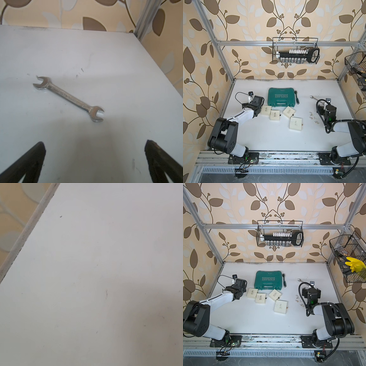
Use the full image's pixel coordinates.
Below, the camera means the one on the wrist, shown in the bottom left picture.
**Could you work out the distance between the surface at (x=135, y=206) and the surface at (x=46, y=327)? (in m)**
roughly 0.171 m

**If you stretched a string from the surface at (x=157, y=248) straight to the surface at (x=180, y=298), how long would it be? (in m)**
roughly 0.060 m

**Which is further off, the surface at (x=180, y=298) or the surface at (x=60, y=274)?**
the surface at (x=60, y=274)

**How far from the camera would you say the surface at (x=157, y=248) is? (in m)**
roughly 0.225 m

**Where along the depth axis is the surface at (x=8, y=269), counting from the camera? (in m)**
roughly 0.302 m

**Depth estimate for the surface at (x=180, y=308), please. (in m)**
roughly 0.186 m

